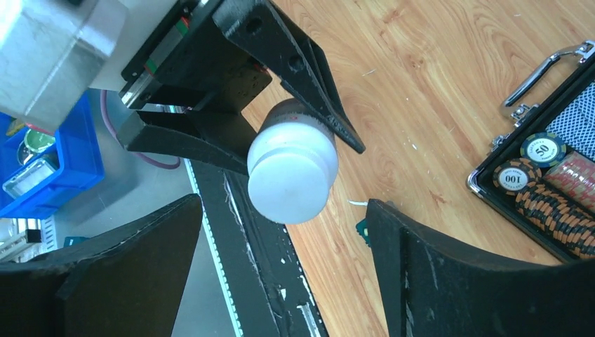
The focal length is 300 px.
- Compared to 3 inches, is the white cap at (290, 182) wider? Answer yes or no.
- no
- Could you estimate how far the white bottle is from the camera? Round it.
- 5 inches or so.
